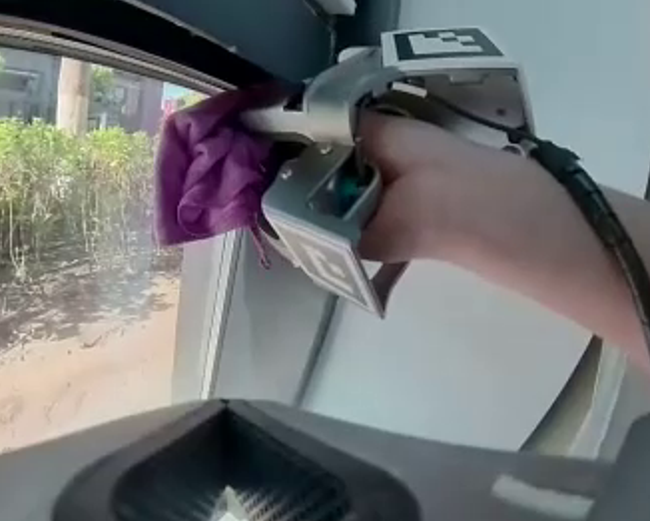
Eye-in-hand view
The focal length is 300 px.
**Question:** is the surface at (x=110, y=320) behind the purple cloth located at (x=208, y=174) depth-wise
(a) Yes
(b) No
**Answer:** (a)

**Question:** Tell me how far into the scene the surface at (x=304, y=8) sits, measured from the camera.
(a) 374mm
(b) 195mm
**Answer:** (b)

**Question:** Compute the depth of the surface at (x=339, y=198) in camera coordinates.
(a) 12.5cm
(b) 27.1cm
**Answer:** (a)

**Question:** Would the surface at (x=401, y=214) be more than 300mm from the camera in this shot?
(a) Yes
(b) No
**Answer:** (b)

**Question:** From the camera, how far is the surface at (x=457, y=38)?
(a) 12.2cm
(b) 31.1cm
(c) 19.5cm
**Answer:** (a)

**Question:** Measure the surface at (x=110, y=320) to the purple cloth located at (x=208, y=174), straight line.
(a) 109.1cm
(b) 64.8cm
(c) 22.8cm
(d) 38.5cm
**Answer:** (a)

